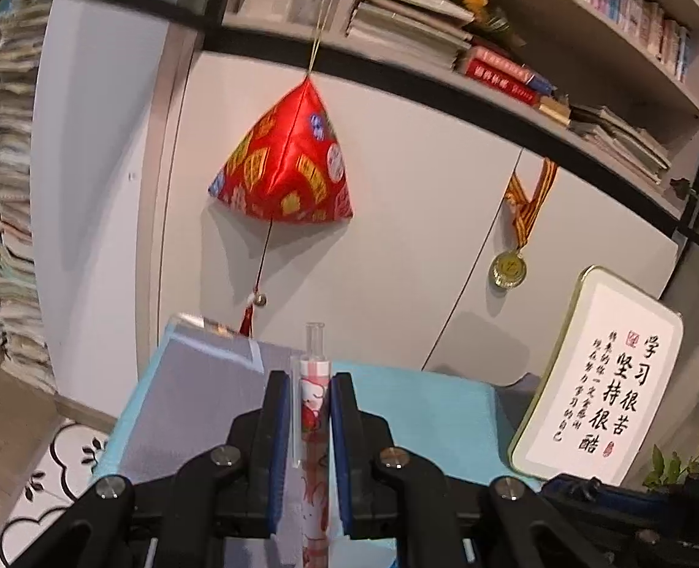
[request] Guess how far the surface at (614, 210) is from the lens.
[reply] About 0.581 m
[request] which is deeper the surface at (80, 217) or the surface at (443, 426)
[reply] The surface at (80, 217)
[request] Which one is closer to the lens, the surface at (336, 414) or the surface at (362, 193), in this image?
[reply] The surface at (336, 414)
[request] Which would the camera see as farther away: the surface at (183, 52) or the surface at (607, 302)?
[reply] The surface at (183, 52)
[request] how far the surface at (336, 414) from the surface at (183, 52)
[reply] About 0.544 m
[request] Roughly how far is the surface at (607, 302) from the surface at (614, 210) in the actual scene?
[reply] About 0.361 m
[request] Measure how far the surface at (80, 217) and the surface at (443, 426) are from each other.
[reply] About 0.596 m
